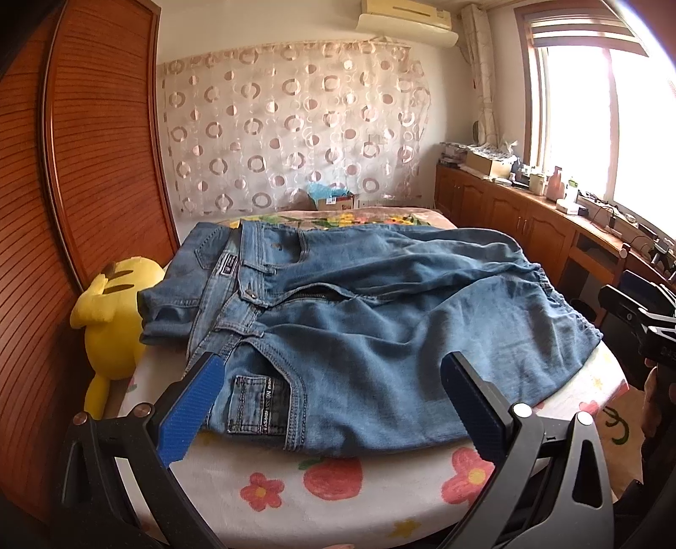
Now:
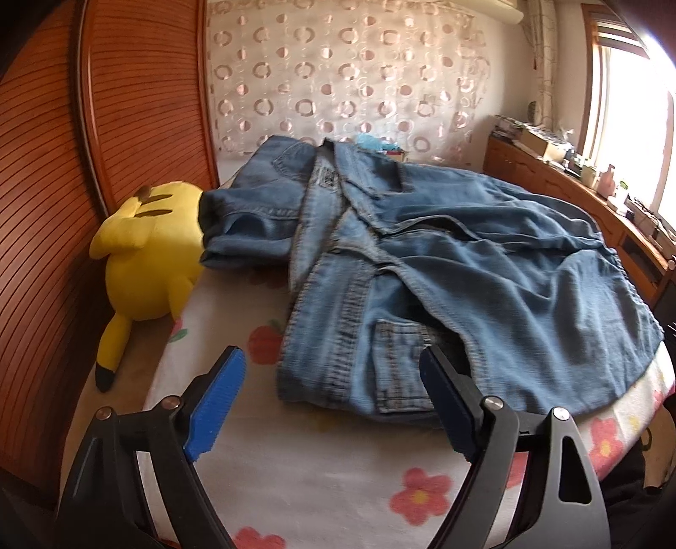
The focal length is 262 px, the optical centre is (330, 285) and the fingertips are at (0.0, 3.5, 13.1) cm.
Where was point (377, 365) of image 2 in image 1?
[231, 405]
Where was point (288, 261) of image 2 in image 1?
[188, 338]
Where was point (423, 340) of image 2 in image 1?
[267, 388]
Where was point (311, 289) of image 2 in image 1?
[195, 358]
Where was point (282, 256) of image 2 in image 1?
[186, 335]
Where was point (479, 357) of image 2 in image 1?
[302, 400]
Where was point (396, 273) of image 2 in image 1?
[251, 343]
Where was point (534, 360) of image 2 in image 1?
[372, 400]
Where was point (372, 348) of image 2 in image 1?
[231, 394]
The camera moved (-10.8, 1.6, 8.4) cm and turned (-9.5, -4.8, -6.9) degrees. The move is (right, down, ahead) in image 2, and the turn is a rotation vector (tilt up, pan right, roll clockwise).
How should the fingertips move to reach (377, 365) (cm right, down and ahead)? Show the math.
Match in image 1: (231, 405)
Lens distortion: too large to triangulate
Depth ≈ 14.5 cm
Right of the camera ≈ 2.7 cm
Down from the camera ≈ 4.7 cm
From the fingertips = (right, down, depth) - fingertips = (2.7, 4.7, 14.5) - (0.0, 3.5, 13.1) = (2.7, 1.2, 1.4) cm
Between the fingers? maybe
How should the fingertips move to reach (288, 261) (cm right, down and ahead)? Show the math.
Match in image 1: (188, 338)
Lens distortion: too large to triangulate
Depth ≈ 20.2 cm
Right of the camera = (x - centre x) · depth / focal length = (288 - 330) · 20.2 / 262 = -3.2 cm
Down from the camera = (y - centre y) · depth / focal length = (261 - 285) · 20.2 / 262 = -1.9 cm
From the fingertips = (right, down, depth) - fingertips = (-3.2, -1.9, 20.2) - (0.0, 3.5, 13.1) = (-3.2, -5.4, 7.1) cm
Between the fingers? no
